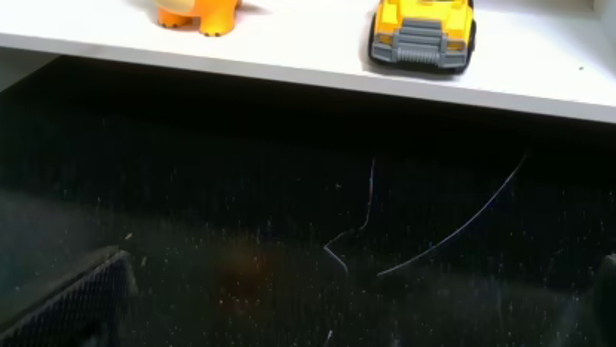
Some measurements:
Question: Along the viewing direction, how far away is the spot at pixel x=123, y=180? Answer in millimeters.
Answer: 365

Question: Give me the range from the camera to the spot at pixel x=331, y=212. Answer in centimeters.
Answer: 33.2

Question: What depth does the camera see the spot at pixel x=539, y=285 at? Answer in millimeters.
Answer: 279

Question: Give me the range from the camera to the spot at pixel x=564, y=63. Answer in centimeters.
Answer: 29.8

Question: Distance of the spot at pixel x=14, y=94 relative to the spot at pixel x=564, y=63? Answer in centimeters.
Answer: 47.5

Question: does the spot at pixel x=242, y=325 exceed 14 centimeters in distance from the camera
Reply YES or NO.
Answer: YES

